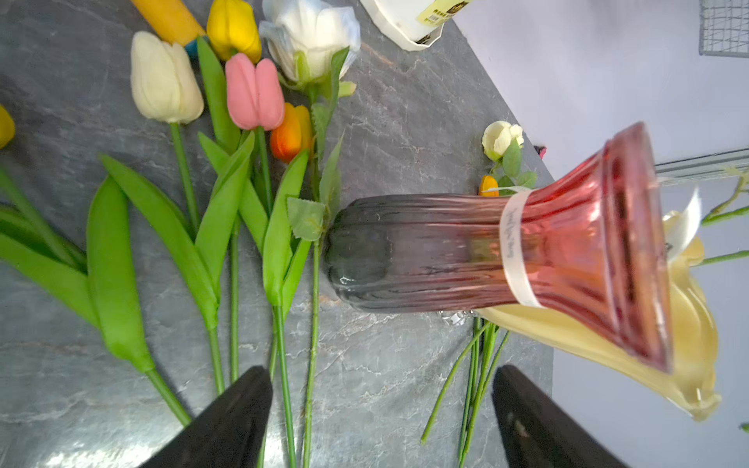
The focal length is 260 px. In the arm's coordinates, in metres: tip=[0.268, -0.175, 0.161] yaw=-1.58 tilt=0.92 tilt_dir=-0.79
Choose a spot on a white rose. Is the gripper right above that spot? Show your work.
White rose: pixel (309, 36)
Where the gripper would land: (248, 320)
Error right in the image ≈ 0.012 m
Error up in the image ≈ 0.194 m
Image right, in the arm's axes = (cos(yaw), sin(yaw)) = (cos(-1.58), sin(-1.58)) = (-0.009, -1.000)
Image up, in the arm's axes = (-sin(yaw), cos(yaw)) = (1.000, -0.009)
Move = error right · image right + error up · image up = 0.012 · (-0.009, -1.000) + 0.194 · (1.000, -0.009) = (0.194, -0.014) m
Goal = tip + move = (0.268, -0.175) + (0.194, -0.014) = (0.462, -0.189) m
Length of the move = √(0.194² + (-0.014)²) = 0.195 m
Lined up (within 0.02 m)? 0.195 ≥ 0.02, so no
